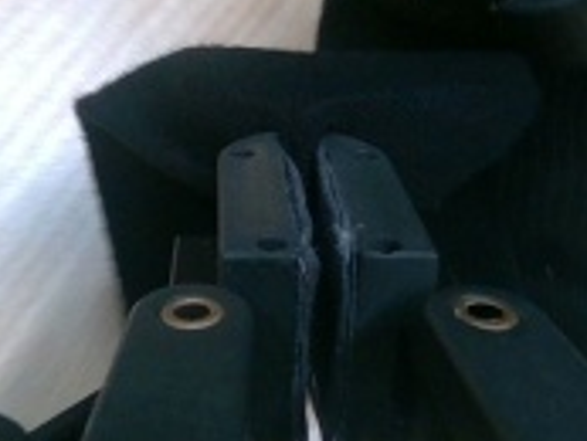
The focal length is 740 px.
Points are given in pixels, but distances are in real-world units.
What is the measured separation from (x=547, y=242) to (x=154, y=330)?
101 millimetres

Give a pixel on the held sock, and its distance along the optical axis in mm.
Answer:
(307,113), 105 mm

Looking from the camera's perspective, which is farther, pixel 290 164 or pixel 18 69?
pixel 18 69

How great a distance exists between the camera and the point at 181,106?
0.345ft

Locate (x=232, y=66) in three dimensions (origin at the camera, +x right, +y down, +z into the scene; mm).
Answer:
(-9, -23, 110)

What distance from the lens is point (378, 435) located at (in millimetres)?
84

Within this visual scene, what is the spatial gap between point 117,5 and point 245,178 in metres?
0.12

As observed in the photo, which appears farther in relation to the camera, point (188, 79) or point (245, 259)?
point (188, 79)

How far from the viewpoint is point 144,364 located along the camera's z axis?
0.07 metres

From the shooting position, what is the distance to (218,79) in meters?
0.11

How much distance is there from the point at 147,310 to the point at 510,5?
0.09 meters

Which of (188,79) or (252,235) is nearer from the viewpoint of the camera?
(252,235)

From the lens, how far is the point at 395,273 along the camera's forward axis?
3.05 inches

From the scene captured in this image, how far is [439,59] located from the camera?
123 millimetres

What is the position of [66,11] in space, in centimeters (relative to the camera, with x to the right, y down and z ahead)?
(-5.9, -5.4, 18.3)

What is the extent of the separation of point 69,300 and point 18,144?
4.0cm

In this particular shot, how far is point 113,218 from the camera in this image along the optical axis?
11.5 centimetres

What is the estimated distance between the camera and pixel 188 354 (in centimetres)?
6.6
